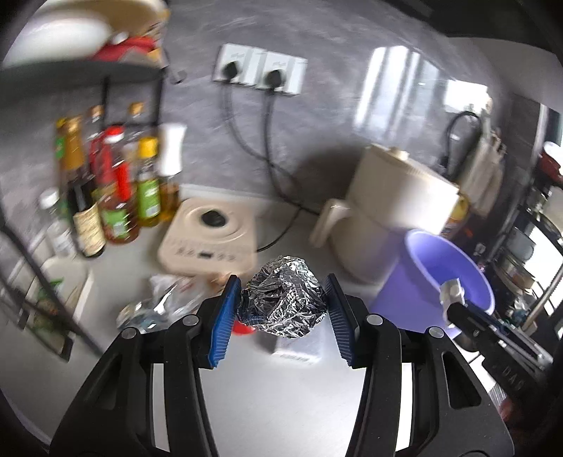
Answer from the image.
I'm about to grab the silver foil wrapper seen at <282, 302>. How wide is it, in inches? approximately 1.7 inches
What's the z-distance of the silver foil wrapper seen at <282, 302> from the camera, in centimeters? approximately 10.1 centimeters
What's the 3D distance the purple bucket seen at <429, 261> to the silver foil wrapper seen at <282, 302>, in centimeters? approximately 36.6 centimeters
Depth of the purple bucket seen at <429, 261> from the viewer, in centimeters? approximately 33.7 centimeters
